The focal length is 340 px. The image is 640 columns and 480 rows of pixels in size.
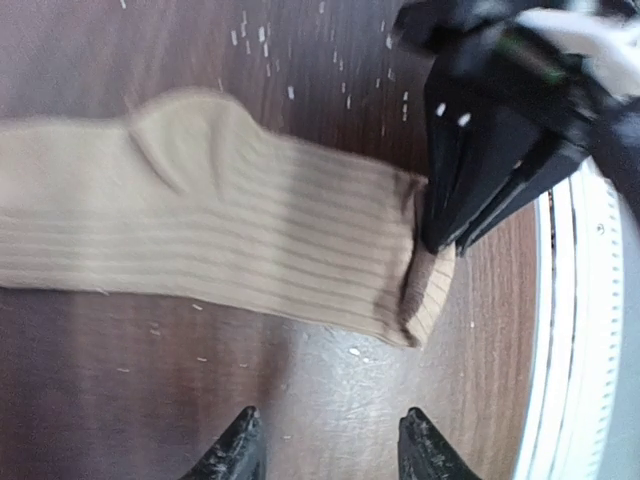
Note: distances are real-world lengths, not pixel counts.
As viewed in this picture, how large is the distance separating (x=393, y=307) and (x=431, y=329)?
0.025 metres

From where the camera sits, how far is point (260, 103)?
0.490 ft

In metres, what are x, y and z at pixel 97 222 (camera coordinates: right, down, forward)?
(-0.101, -0.012, 0.123)

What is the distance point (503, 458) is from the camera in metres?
0.170

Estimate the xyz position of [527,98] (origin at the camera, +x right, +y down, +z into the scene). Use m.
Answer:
(0.064, -0.048, 0.087)

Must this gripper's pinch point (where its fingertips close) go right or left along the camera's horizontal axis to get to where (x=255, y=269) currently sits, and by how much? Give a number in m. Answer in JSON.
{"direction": "left", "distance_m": 0.032}

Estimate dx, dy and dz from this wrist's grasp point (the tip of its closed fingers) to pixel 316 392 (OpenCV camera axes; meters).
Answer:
(-0.007, 0.012, 0.050)

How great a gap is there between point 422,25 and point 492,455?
0.759 ft

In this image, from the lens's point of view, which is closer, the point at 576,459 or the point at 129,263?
the point at 129,263

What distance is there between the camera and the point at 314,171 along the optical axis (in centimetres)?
15.3

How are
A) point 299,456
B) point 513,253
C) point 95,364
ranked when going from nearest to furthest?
point 95,364 → point 299,456 → point 513,253

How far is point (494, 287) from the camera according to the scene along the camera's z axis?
0.177 meters

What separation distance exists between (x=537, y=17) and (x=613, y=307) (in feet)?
0.828

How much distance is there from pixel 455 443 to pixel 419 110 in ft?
0.626

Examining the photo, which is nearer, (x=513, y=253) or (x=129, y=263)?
(x=129, y=263)

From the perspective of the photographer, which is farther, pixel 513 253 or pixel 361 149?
pixel 513 253

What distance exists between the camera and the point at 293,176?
15.0 centimetres

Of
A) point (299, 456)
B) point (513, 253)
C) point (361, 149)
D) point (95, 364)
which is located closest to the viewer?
point (95, 364)

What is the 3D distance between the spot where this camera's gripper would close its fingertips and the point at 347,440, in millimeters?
65

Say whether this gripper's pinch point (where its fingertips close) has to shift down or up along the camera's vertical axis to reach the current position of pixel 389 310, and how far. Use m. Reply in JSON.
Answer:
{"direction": "up", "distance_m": 0.024}

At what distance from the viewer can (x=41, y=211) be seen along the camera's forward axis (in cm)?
11.4

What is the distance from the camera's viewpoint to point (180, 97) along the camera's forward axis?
138mm

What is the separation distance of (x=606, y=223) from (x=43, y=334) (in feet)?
1.259

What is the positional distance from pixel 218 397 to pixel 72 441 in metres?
0.079

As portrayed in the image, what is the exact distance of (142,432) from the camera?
0.119 metres

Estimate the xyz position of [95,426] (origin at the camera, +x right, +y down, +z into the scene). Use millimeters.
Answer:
(-105, 80, 112)

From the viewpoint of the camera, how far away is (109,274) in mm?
123
